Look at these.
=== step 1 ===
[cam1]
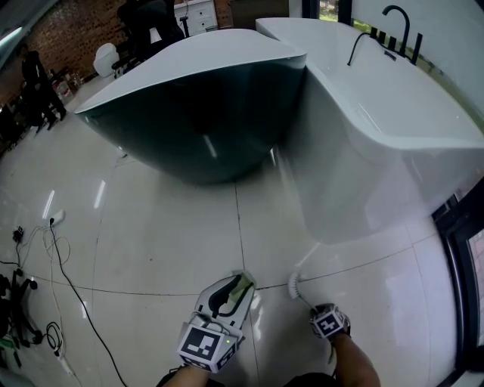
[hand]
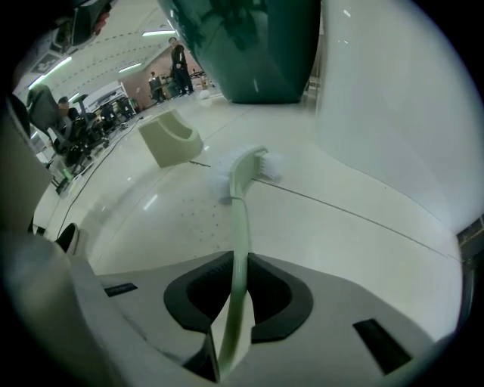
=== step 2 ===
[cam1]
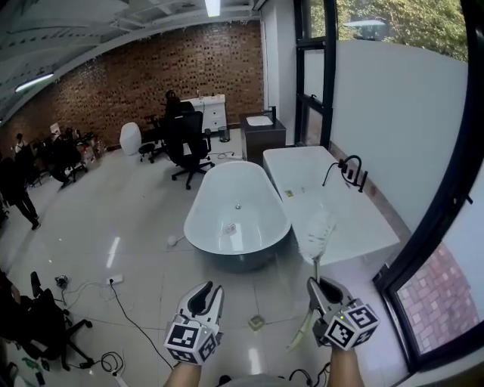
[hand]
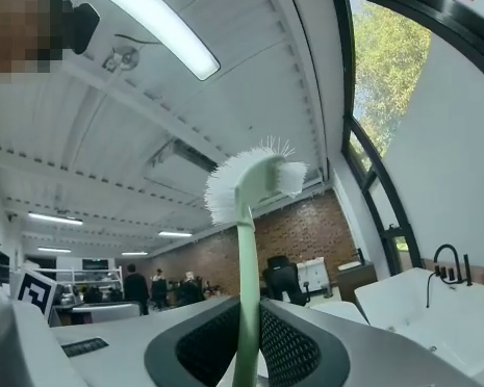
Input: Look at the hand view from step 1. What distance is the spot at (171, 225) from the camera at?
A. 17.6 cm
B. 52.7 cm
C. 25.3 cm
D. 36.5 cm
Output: A
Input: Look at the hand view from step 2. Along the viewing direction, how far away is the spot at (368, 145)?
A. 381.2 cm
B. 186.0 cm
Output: B
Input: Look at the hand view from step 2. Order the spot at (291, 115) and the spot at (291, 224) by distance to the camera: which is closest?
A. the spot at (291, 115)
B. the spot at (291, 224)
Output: A
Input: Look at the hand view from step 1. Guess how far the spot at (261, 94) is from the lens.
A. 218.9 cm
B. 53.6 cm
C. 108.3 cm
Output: B
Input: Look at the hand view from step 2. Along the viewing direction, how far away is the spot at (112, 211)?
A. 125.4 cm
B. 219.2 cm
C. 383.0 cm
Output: C
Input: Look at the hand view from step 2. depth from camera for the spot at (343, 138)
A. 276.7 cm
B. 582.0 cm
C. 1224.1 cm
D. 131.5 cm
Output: A
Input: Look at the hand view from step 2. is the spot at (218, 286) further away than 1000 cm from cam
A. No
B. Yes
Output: A
